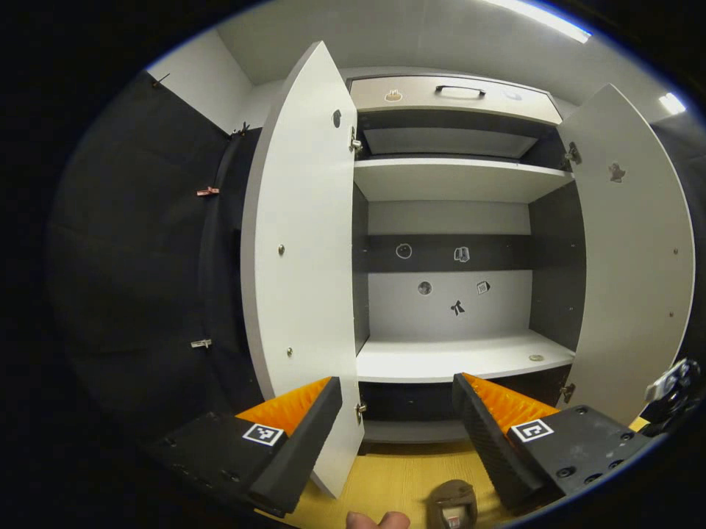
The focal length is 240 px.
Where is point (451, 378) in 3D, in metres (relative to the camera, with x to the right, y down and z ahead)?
(0.171, 0.241, 0.357)

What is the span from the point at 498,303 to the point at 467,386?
1.974ft

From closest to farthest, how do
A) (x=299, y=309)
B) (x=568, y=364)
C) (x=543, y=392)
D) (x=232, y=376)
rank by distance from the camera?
(x=299, y=309) < (x=568, y=364) < (x=543, y=392) < (x=232, y=376)

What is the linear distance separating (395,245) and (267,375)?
56.8cm

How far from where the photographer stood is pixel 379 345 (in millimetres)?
568

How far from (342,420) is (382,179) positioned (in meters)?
0.535

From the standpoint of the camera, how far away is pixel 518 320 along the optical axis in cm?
56.9

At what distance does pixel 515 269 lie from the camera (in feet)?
1.898

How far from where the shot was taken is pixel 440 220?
2.094 ft

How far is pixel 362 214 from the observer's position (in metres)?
0.594

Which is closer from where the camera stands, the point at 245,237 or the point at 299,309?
the point at 245,237

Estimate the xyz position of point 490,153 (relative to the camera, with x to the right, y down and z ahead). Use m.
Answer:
(0.402, -0.394, 0.556)

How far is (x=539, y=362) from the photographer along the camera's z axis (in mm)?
322

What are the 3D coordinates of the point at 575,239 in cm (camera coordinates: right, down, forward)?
(46.8, -6.5, 33.2)

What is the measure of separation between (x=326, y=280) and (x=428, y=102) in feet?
1.497

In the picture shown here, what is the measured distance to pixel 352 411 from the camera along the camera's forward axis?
1.128 ft

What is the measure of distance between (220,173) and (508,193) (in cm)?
115.9

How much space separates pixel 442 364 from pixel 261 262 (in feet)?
1.388

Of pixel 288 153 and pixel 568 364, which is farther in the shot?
pixel 568 364

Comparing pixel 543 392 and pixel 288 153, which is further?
pixel 543 392

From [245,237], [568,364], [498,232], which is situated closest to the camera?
[245,237]

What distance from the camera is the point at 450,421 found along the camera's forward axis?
1.320 ft

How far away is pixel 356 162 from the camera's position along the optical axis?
427mm
